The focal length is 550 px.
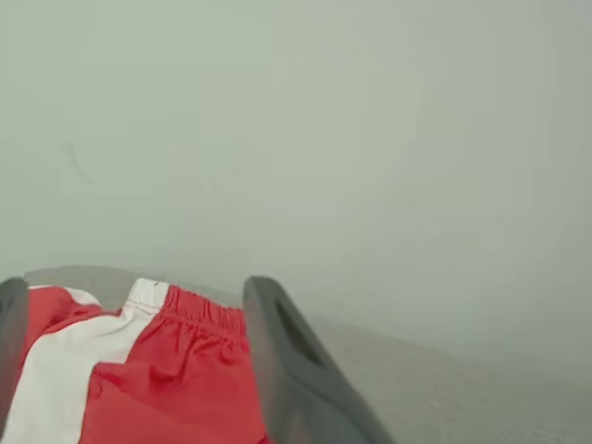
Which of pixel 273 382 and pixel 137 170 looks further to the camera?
pixel 137 170

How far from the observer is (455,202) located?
1.606 ft

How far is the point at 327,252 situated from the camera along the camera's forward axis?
20.18 inches

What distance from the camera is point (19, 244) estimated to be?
52.1 cm

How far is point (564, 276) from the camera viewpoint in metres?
0.517

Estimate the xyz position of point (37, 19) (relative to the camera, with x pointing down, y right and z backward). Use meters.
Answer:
(-0.176, -0.215, -0.425)

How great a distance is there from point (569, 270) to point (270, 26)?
1.025 ft

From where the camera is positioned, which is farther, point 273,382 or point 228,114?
point 228,114

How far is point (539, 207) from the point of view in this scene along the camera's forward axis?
0.490 metres

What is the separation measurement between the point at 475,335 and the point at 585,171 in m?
0.164

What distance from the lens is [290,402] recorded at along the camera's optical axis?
85mm

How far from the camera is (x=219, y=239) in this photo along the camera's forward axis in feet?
1.673

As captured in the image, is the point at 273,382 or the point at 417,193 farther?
the point at 417,193

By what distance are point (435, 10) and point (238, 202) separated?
20.7 centimetres

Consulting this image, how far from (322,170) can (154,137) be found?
5.74 inches

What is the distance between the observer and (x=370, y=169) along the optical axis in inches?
18.81

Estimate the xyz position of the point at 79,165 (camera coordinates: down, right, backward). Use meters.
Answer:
(-0.055, -0.200, -0.481)

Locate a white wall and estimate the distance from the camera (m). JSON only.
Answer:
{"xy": [198, 79], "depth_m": 0.448}
